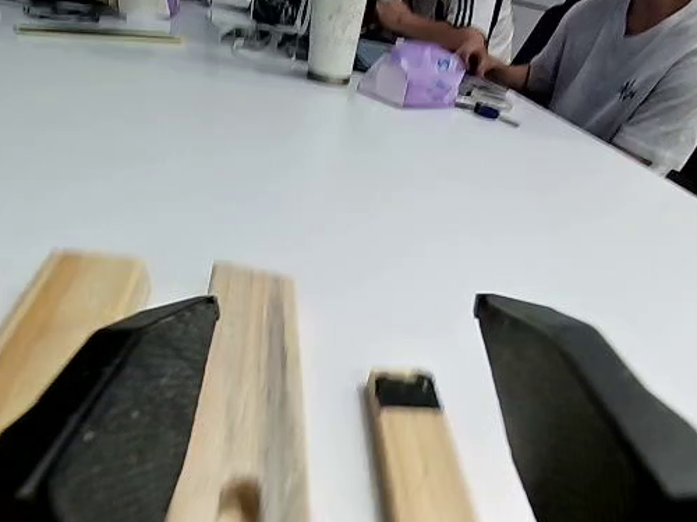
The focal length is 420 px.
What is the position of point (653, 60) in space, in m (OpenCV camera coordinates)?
(0.578, -0.380, 0.799)

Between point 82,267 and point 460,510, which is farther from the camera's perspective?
point 82,267

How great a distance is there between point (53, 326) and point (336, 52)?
1.764 ft

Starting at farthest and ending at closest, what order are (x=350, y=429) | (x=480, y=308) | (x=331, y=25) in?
(x=331, y=25) → (x=350, y=429) → (x=480, y=308)

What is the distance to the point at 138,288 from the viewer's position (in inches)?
6.55

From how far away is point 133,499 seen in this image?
0.064 meters

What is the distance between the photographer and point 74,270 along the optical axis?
0.545 feet

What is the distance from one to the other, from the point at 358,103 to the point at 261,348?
1.480 feet

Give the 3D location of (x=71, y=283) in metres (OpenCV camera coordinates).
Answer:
(-0.102, 0.008, 0.160)

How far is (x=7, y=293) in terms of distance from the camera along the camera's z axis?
0.538 feet

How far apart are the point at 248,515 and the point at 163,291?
0.328 feet

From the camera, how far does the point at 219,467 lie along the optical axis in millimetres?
116

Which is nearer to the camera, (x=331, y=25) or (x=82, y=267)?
(x=82, y=267)

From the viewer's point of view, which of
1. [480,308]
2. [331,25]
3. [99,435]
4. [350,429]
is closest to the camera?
[99,435]

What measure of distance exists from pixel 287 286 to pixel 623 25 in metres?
1.002

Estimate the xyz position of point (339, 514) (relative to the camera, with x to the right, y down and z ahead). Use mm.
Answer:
(-2, 70, 114)

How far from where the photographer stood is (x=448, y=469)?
12.3 cm

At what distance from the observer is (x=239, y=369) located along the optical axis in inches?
5.64

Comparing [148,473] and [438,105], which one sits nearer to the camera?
[148,473]

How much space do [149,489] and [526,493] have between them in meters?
0.066

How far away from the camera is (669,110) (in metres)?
0.784

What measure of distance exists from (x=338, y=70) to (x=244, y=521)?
586 millimetres

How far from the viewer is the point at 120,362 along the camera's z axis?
65 millimetres
